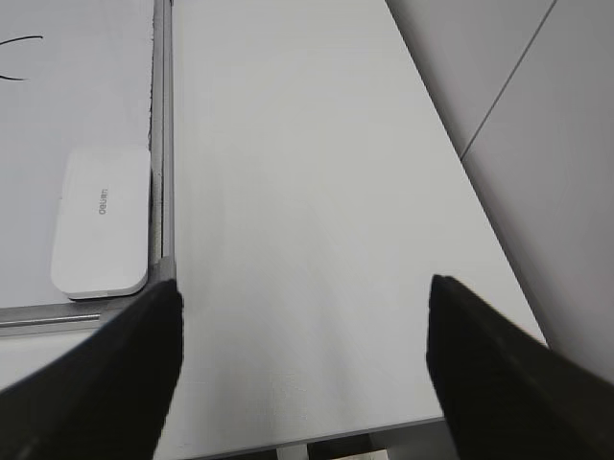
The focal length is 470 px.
Which object lies further away from the lens, the spot at pixel <506, 278> or the spot at pixel <209, 418>? Reply in plain English. Answer: The spot at pixel <506, 278> sits farther back.
Depth-wise, the spot at pixel <335, 371> or the spot at pixel <539, 314>: which comes first? Reply in plain English. Answer: I'd say the spot at pixel <335, 371>.
Distance between the spot at pixel <230, 289> and the spot at pixel <335, 371> please
Reply in plain English. Answer: ~3.8 in
Is the gap between the camera and the spot at pixel <448, 210> smaller than 8 in? Write 1 for yes and 0 for no. Answer: 0
The spot at pixel <209, 418> is how far from the spot at pixel <506, 278>? Reply in plain English. Answer: I'd say 10.3 in.
Checking: how far is the spot at pixel <380, 298> from my camera right now? Reply in plain English. Answer: 14.5 in.
